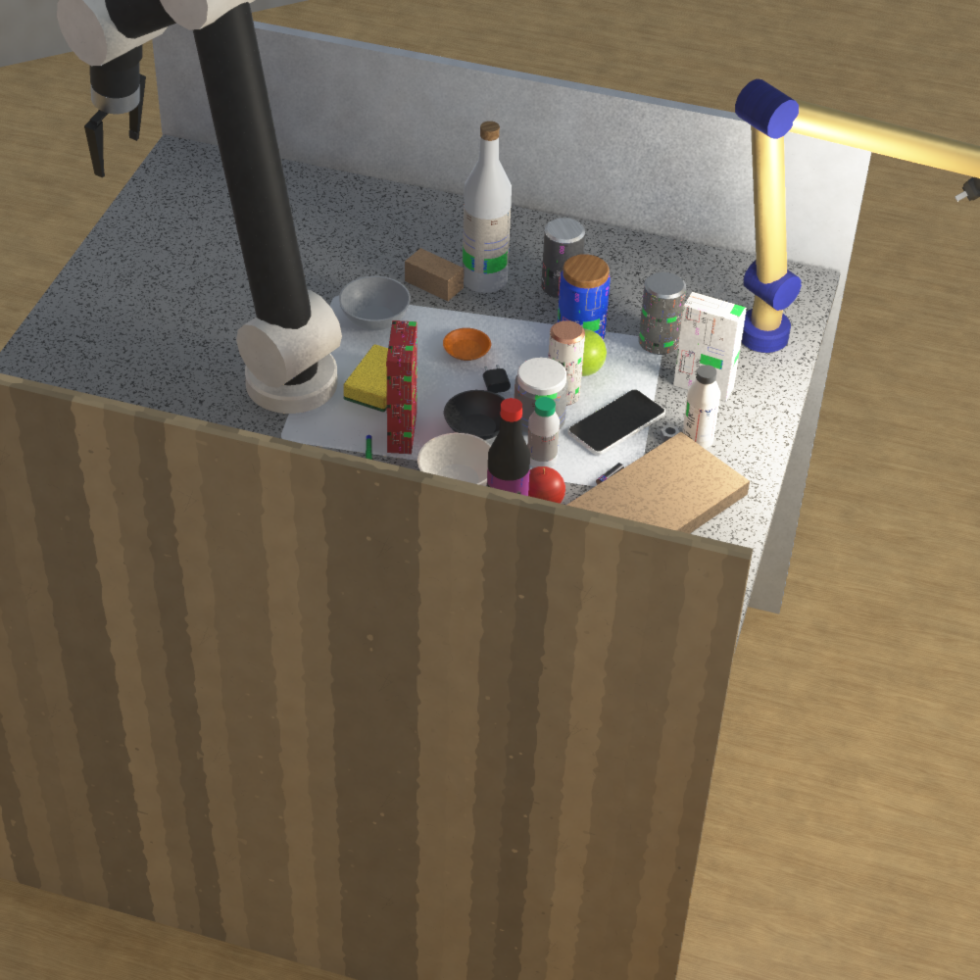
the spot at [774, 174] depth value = 2.88 metres
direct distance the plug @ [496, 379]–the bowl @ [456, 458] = 0.18 metres
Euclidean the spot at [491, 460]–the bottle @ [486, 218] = 0.55 metres
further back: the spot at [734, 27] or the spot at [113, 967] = The spot at [734, 27]
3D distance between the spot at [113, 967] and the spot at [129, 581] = 0.89 metres
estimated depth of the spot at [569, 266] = 3.07 metres
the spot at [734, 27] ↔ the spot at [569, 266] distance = 2.68 metres
